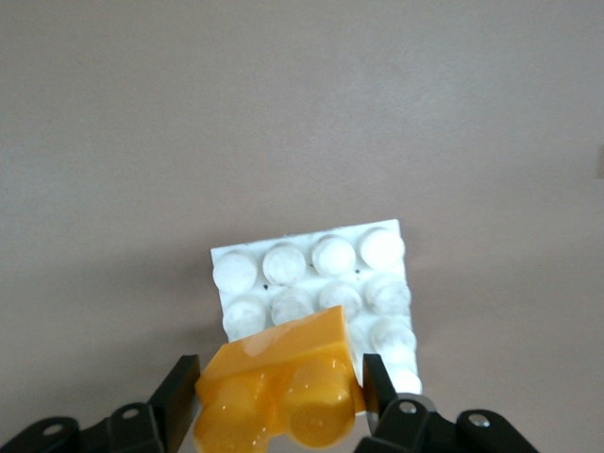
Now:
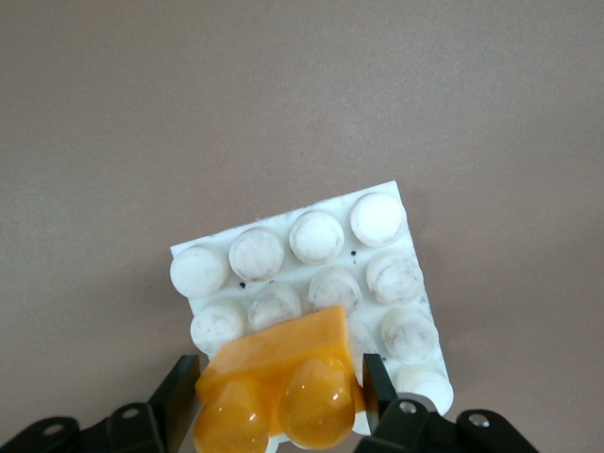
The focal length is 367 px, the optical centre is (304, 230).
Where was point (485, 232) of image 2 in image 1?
[460, 266]
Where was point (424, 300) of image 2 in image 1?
[407, 314]
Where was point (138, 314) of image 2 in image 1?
[174, 301]
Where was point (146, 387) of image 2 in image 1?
[173, 361]
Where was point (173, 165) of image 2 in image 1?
[221, 183]
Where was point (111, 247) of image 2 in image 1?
[159, 244]
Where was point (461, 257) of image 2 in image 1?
[440, 283]
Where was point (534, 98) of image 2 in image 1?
[509, 169]
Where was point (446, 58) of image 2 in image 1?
[448, 129]
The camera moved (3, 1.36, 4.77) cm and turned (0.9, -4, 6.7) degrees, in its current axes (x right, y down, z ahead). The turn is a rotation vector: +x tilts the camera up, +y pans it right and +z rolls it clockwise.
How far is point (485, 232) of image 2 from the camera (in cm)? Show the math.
Same point in image 1: (460, 266)
Lens distortion: small
Corrected for the turn = (460, 266) rotated by (-0.9, 4, -6.7) degrees = (495, 252)
Parallax in y = 252 - 232 = 20 px
Pixels from centre = 252 - 230 = 22 px
Depth = (focal length × move down - pixels from centre × move ahead) / parallax = (367 × 1.36 - 22 × 4.77) / 20 = (499.12 - 104.94) / 20 = 394.18 / 20 = 19.7 cm
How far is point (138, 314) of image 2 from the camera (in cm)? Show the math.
Same point in image 1: (174, 301)
Lens distortion: small
Corrected for the turn = (174, 301) rotated by (-0.9, 4, -6.7) degrees = (211, 318)
Parallax in x = 211 - 138 = 73 px
Pixels from centre = 211 - 304 = -93 px
Depth = (focal length × move right - pixels from centre × move ahead) / parallax = (367 × 3 - (-93) × 4.77) / 73 = (1101 - (-443.61)) / 73 = 1544.61 / 73 = 21.2 cm
